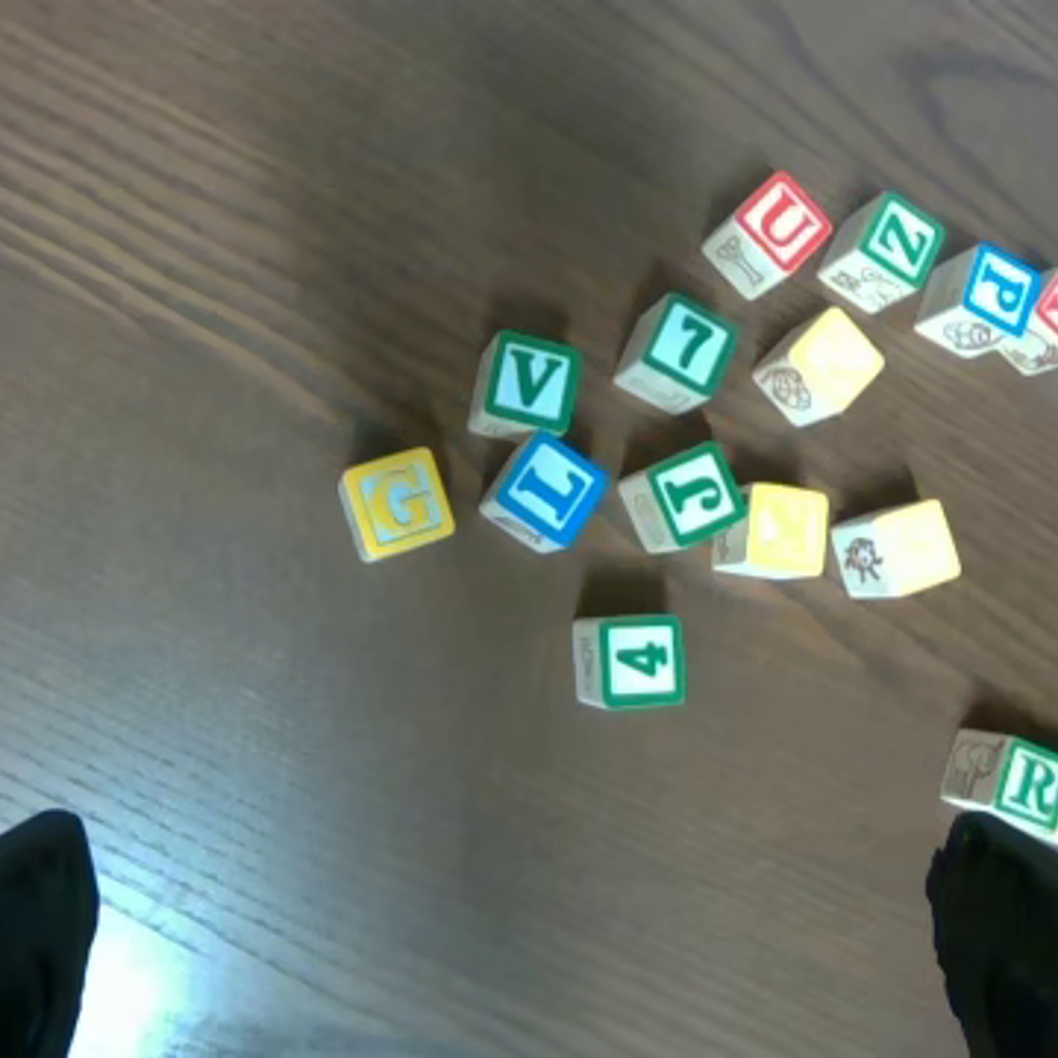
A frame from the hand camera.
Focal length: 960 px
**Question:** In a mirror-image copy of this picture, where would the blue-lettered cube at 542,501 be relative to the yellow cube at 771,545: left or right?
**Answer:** right

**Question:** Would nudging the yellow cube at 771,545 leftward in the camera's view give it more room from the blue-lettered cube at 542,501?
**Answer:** no

